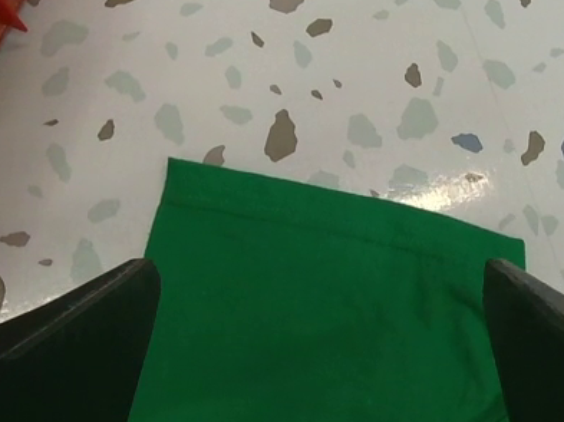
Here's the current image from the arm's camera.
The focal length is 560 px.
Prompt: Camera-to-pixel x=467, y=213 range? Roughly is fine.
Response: 260 mm

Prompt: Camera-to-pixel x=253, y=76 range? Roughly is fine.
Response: 264 mm

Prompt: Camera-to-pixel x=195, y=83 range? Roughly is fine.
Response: 261 mm

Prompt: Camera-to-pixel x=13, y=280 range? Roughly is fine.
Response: 243 mm

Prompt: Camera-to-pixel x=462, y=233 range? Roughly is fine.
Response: 255 mm

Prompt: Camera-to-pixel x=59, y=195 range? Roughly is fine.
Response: 249 mm

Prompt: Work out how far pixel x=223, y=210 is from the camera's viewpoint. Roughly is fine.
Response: 252 mm

